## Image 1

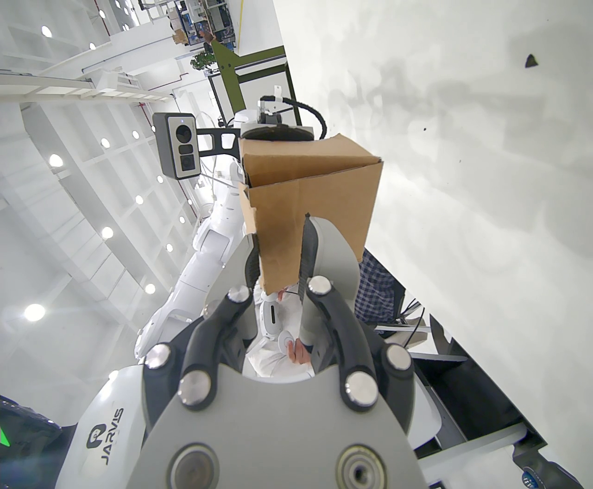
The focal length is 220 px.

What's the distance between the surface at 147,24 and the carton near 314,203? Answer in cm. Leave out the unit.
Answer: 581.9
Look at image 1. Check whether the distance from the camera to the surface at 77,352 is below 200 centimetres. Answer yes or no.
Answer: no
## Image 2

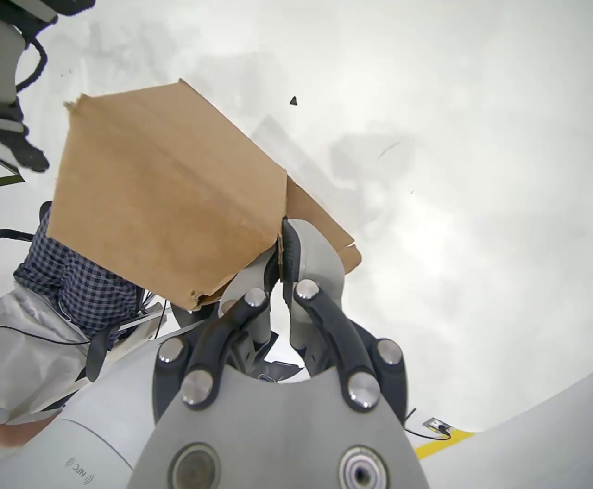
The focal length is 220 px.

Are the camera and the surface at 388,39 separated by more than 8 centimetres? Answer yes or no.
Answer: yes
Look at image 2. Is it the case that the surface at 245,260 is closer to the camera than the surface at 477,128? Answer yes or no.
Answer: yes
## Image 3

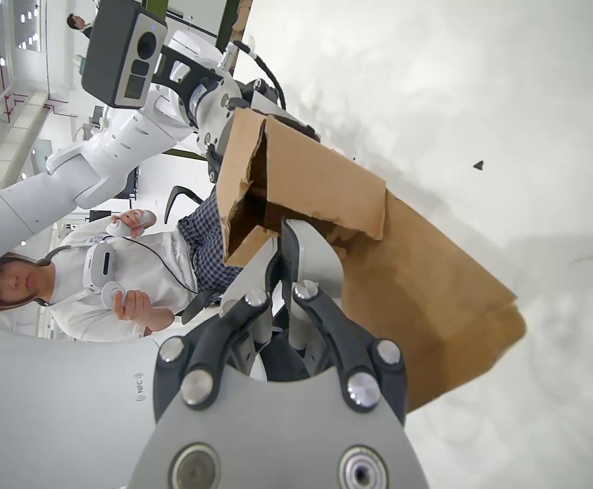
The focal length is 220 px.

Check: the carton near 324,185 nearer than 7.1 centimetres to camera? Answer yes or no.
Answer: no
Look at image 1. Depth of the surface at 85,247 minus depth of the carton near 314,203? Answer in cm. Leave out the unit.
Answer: 354.2
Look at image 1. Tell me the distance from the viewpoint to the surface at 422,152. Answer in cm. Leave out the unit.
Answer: 22.8
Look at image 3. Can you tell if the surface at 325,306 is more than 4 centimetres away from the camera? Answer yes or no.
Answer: yes
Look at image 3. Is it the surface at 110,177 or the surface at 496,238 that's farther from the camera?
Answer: surface at 110,177
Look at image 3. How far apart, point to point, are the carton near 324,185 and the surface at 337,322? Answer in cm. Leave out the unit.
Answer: 6.4
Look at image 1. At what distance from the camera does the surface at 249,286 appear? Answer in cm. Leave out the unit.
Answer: 9.4
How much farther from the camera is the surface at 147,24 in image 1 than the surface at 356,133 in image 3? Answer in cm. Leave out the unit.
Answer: 342.6
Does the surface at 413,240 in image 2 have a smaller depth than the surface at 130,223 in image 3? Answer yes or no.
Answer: yes
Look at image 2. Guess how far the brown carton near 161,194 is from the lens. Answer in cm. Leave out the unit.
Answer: 7.8
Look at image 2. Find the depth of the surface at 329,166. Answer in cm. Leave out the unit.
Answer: 22.1
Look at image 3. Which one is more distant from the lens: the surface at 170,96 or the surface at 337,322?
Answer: surface at 170,96
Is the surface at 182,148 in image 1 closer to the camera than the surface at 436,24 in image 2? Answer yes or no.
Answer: no
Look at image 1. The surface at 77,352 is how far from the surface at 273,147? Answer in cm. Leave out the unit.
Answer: 499.4
